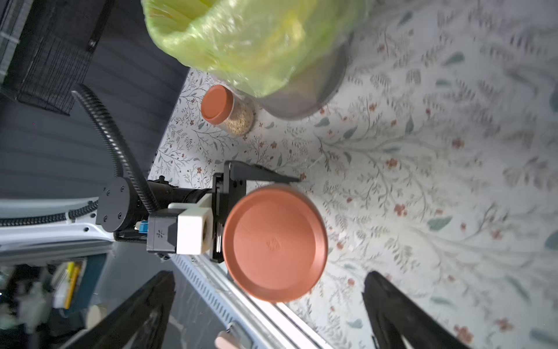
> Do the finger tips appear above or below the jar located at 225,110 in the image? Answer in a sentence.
The finger tips appear below the jar located at 225,110 in the image.
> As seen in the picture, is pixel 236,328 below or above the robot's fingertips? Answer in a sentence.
Pixel 236,328 appears below the robot's fingertips in the picture.
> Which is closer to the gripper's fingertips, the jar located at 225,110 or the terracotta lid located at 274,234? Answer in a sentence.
The hand is nearer to either the jar located at 225,110 or the terracotta lid located at 274,234, and that one is the terracotta lid.
